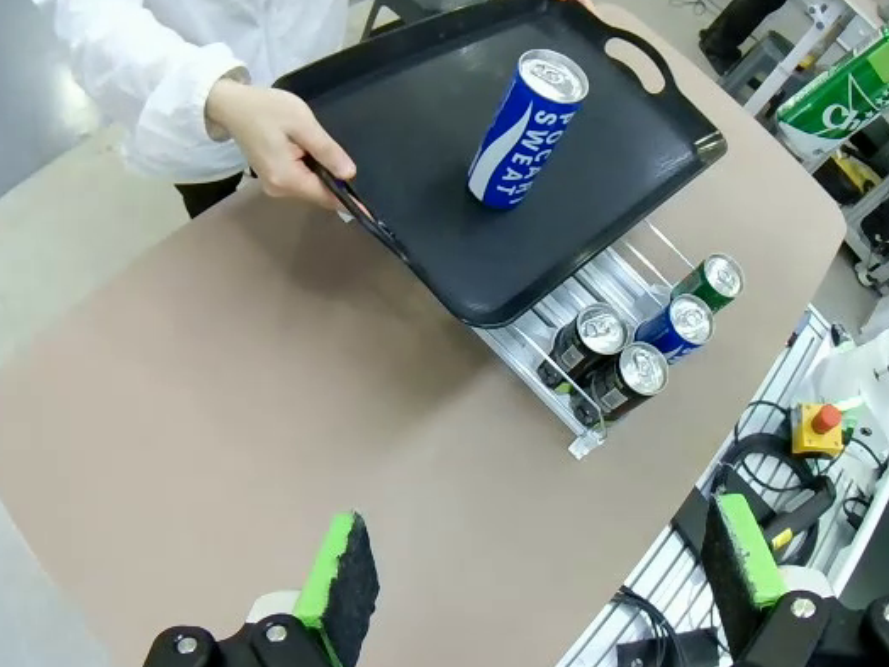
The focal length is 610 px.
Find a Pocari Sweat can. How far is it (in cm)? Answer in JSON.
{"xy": [550, 85], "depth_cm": 41.8}
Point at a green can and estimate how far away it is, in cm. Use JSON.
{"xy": [716, 282], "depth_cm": 59.2}
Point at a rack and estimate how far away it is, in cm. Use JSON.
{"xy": [637, 289], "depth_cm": 72.7}
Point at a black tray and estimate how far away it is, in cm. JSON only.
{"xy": [411, 95], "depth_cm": 55.7}
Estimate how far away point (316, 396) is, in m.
0.580
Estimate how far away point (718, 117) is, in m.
0.935
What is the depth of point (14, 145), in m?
1.451
